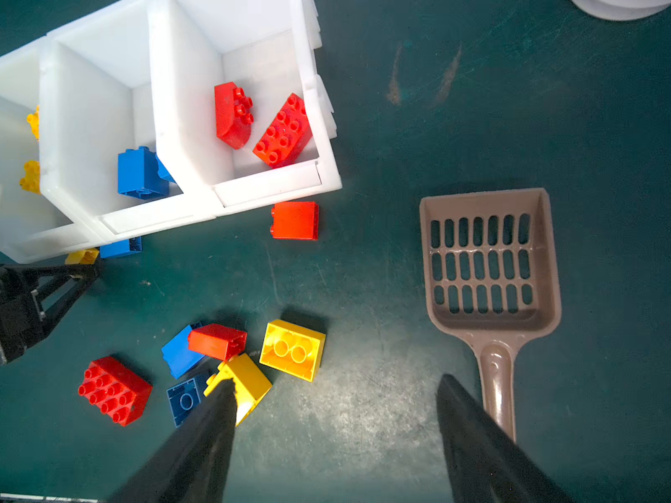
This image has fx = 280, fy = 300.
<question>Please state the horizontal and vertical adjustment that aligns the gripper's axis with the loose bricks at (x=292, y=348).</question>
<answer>left: 2.9 cm, down: 9.9 cm</answer>
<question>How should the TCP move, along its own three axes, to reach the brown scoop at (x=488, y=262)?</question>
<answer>right: 13.0 cm, down: 3.5 cm, forward: 13.0 cm</answer>
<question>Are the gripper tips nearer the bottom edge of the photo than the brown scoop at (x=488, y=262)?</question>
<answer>yes</answer>
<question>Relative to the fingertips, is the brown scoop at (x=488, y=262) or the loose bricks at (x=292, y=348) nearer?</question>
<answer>loose bricks</answer>
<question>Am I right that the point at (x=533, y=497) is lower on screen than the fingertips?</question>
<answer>yes</answer>
